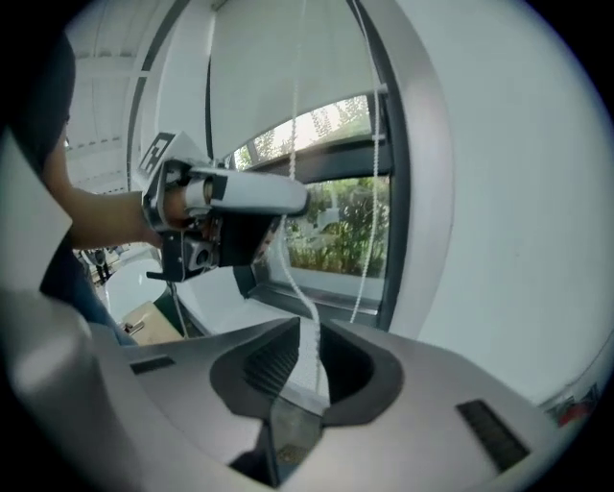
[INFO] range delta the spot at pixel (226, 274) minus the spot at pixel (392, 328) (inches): 12
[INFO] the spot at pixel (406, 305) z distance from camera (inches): 14
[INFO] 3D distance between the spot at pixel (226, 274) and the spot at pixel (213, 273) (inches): 3
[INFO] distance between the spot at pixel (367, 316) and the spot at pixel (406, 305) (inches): 10
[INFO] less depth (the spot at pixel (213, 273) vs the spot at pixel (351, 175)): spot at pixel (351, 175)
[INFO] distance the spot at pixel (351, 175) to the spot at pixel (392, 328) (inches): 19
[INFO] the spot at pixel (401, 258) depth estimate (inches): 13
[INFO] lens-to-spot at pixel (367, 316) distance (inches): 22
